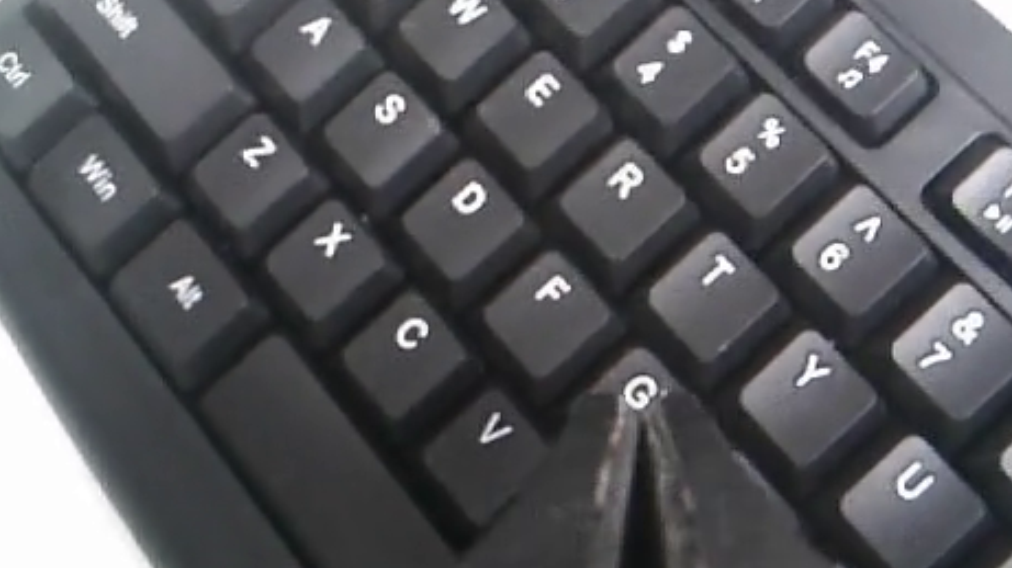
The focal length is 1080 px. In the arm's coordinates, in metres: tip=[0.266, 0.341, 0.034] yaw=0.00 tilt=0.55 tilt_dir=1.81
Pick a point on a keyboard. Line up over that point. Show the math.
Keyboard: pixel (486, 86)
Spot straight below the gripper: (659, 512)
Error right in the picture ≈ -0.028 m
Error up in the picture ≈ 0.062 m
Picture right, in the arm's axes = (cos(yaw), sin(yaw)) = (cos(0.00), sin(0.00)) = (1.000, 0.000)
Picture up, in the arm's axes = (-sin(yaw), cos(yaw)) = (0.000, 1.000)
Move = error right × picture right + error up × picture up = -0.028 × (1.000, 0.000) + 0.062 × (0.000, 1.000) = (-0.028, 0.062) m
New position = tip + move = (0.266, 0.341) + (-0.028, 0.062) = (0.238, 0.403) m
Distance to move = √((-0.028)² + 0.062²) = 0.068 m
Already lined up (within 0.02 m)? 0.068 ≥ 0.02, so no
